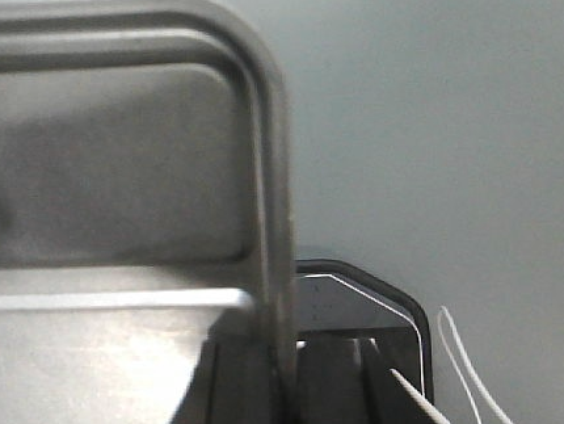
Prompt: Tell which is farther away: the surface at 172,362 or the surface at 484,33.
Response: The surface at 484,33 is more distant.

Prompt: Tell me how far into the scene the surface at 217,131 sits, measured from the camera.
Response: 132mm.

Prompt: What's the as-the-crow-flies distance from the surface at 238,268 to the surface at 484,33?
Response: Around 883mm, point to point.

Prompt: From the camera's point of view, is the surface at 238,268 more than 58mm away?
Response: Yes.

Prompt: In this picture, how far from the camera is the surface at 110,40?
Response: Estimated at 126mm.

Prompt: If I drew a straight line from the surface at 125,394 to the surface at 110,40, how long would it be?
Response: 72mm or so.

